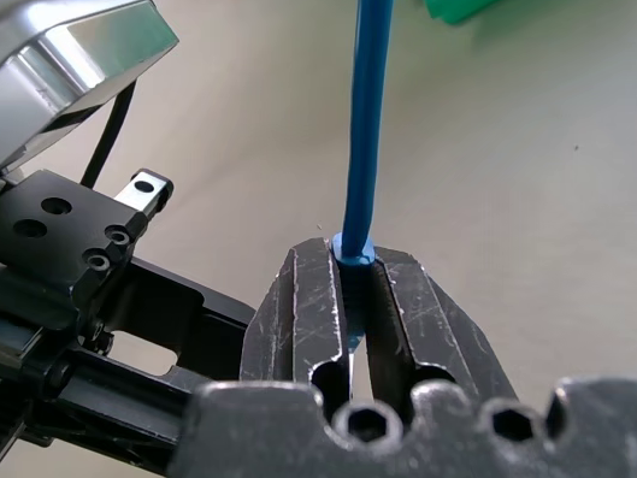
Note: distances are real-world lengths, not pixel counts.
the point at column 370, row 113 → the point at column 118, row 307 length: 9.0 centimeters.
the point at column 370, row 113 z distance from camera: 7.2 centimeters.
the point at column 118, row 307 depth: 12.6 centimeters.
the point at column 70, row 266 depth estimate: 9.8 centimeters.
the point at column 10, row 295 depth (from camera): 9.0 centimeters.
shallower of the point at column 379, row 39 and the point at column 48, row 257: The point at column 379, row 39.
